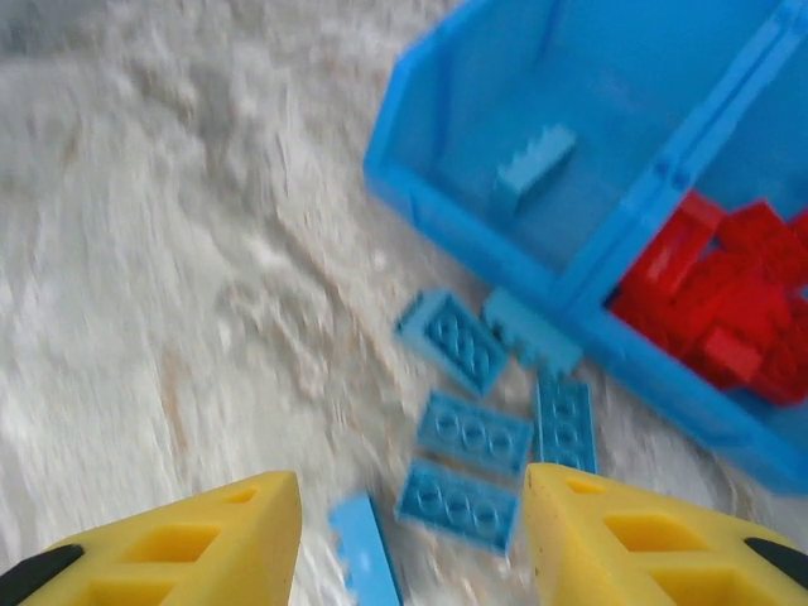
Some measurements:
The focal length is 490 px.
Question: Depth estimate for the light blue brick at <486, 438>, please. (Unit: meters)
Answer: about 0.283 meters

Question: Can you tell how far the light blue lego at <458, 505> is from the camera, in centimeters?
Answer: about 27.0 centimeters

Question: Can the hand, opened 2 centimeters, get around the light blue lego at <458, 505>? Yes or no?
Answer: no

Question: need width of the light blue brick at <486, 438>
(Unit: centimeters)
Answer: about 3.2 centimeters

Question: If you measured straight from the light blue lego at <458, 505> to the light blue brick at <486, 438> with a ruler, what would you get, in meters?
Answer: about 0.040 meters

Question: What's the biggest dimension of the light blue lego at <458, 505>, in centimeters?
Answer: about 6.4 centimeters

